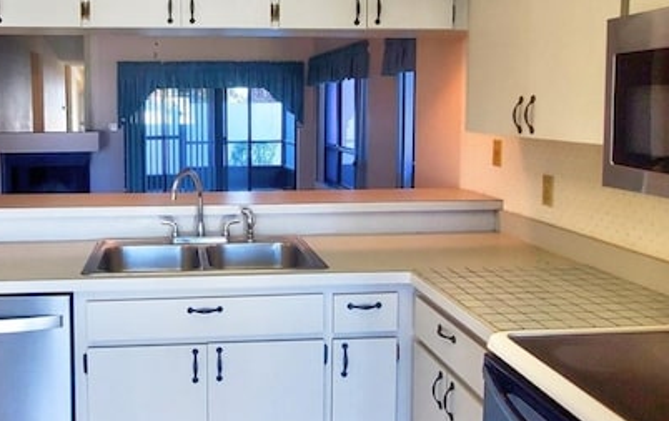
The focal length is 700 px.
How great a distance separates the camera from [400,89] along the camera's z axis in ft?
18.6

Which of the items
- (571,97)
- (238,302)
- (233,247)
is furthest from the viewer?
(233,247)

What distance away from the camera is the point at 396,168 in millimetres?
5773

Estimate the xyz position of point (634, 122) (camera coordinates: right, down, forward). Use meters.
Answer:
(0.65, -0.19, 1.52)

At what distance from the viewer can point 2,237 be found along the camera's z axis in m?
2.64

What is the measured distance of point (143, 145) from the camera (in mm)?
7962

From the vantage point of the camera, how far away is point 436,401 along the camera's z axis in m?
2.07

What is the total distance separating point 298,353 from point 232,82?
6270 mm

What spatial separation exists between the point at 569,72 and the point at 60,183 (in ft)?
20.1

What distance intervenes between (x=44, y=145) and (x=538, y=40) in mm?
5549

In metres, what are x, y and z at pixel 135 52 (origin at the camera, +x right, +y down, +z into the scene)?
(-2.26, -1.80, 7.79)

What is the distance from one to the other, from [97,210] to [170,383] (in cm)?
79

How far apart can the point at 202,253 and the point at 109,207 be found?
0.41 m

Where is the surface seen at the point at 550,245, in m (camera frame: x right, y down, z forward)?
(0.76, 0.12, 2.49)

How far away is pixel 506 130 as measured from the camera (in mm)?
2235

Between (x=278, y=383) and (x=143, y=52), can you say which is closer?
(x=278, y=383)

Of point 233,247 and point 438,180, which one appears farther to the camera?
point 438,180

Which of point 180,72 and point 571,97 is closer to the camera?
point 571,97

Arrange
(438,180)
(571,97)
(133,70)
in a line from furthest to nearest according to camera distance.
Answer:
(133,70) → (438,180) → (571,97)

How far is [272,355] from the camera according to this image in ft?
7.40

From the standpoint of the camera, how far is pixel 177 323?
2.19 m

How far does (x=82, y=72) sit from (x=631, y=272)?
6684 mm

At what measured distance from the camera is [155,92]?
792 cm
